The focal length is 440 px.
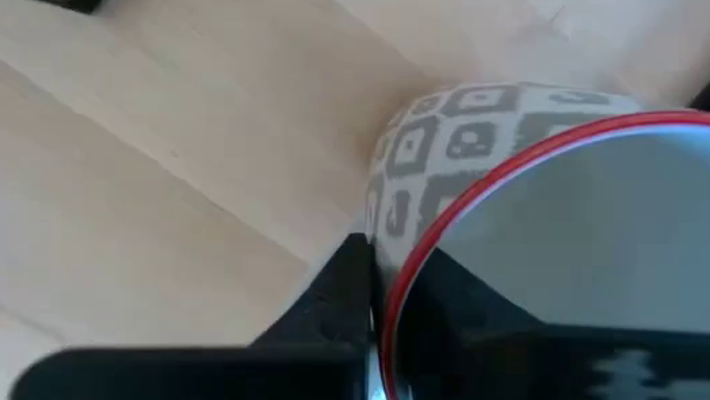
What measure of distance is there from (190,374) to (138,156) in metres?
0.161

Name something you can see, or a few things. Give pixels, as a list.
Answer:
- patterned mug (548, 171)

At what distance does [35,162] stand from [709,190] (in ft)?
0.720

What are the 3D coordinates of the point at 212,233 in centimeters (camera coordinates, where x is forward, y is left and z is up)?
(18.5, 6.1, -1.4)

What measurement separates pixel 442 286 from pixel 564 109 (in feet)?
0.156

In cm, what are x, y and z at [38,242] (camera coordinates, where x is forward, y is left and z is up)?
(17.7, 13.4, -1.8)

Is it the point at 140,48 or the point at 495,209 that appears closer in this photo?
the point at 495,209

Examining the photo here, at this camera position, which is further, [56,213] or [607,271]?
[56,213]

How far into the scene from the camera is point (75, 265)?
18.2 cm

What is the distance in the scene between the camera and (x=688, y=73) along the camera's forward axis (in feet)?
0.621

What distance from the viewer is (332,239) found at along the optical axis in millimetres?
192

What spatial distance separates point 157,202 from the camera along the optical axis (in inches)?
7.04

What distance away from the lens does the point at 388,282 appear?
0.083 metres

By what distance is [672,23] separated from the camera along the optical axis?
182 millimetres

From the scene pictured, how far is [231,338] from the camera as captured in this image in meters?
0.199

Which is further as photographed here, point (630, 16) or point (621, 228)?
point (630, 16)

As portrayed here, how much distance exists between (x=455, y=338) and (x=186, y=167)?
0.476 feet

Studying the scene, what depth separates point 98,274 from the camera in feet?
0.604
